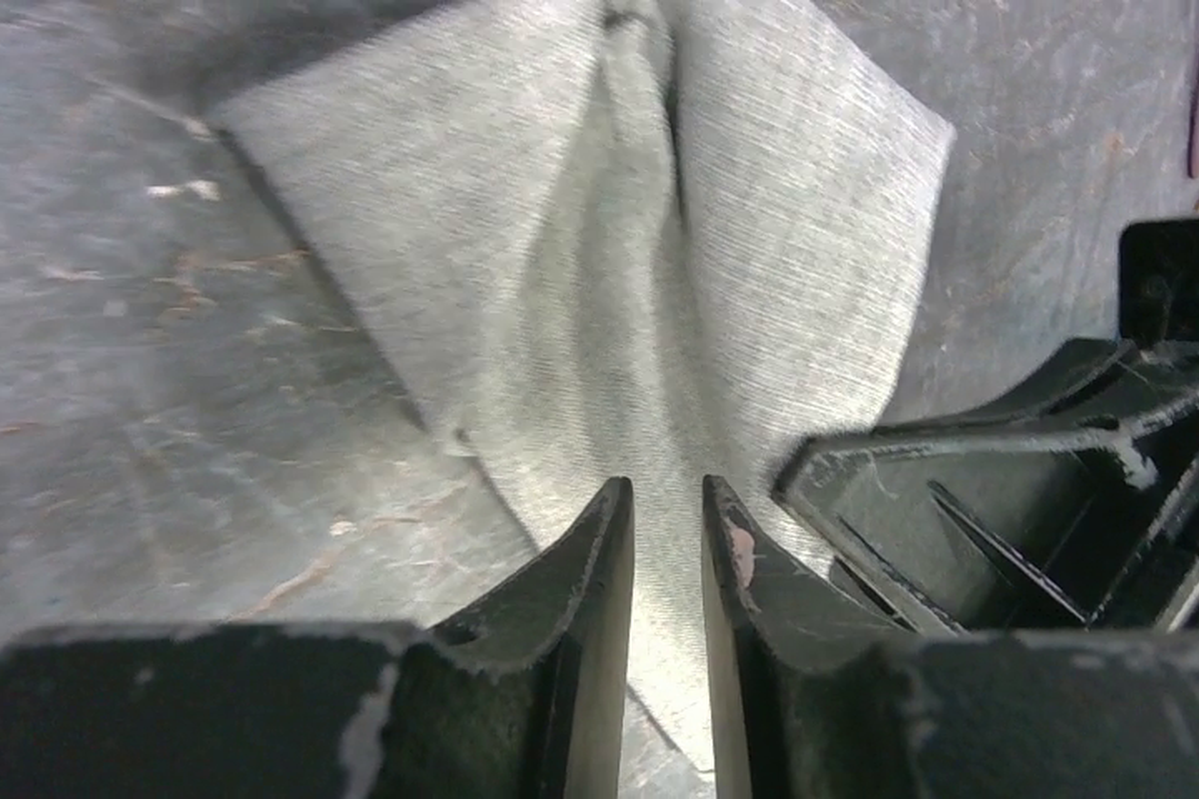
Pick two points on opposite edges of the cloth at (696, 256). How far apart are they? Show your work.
Real size ≈ 12.6 cm
Opposite edges: (454, 446), (906, 94)
Apparent size = √((906 - 454)² + (446 - 94)²) = 573 px
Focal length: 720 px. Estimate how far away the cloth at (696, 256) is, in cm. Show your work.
Depth = focal length × real size / apparent size = 720 × 12.6 / 573 = 15.8 cm
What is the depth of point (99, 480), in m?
0.129
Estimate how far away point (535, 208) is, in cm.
14.6
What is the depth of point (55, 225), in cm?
11.5
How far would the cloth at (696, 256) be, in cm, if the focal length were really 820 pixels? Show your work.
Depth = focal length × real size / apparent size = 820 × 12.6 / 573 = 18.0 cm
